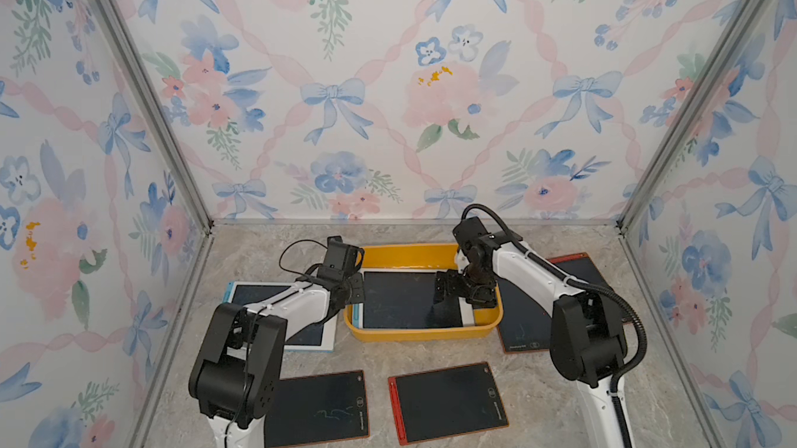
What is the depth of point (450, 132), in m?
1.054
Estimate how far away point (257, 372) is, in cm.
52.4
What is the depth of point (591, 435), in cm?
67.0
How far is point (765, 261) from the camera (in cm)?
80.2
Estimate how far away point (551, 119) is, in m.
1.030
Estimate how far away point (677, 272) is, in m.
1.058
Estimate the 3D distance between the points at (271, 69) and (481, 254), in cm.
59.1
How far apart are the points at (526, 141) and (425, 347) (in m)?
0.554
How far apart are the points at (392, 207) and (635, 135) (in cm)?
62.8
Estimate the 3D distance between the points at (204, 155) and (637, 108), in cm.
103.5
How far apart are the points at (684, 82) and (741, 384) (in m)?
0.638
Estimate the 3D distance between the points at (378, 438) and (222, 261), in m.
0.613
